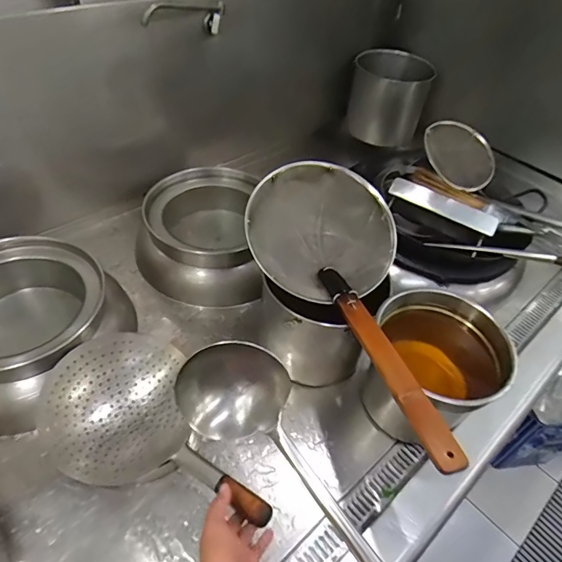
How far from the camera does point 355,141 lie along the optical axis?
5.295 ft

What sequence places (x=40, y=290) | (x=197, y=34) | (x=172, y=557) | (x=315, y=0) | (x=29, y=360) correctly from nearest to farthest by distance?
1. (x=172, y=557)
2. (x=29, y=360)
3. (x=40, y=290)
4. (x=197, y=34)
5. (x=315, y=0)

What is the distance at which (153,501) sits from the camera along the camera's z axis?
714mm

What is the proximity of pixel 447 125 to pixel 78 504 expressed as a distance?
1255mm

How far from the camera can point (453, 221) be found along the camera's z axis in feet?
3.394

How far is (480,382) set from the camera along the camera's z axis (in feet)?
2.718

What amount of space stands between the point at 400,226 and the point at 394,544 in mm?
742

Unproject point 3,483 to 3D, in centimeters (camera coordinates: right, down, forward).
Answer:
(-52.7, 38.3, 81.8)

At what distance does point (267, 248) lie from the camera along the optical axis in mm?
812

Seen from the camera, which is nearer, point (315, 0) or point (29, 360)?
point (29, 360)

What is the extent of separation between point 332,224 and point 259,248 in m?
0.201

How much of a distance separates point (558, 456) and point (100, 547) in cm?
175.8

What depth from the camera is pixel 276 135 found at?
6.017 feet

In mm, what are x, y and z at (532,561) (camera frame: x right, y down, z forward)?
(851, 950, 1458)

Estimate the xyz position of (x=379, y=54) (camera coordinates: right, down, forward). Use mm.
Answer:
(357, -819, 1561)

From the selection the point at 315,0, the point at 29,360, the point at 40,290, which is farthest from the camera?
the point at 315,0

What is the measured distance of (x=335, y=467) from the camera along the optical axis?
0.785 metres

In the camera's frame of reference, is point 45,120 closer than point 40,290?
No

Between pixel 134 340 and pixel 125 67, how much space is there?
67.6 centimetres

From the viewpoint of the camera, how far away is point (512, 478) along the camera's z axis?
1610 mm

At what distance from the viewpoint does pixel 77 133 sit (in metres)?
1.122

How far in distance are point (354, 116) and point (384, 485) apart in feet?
4.171

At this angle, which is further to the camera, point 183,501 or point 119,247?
point 119,247
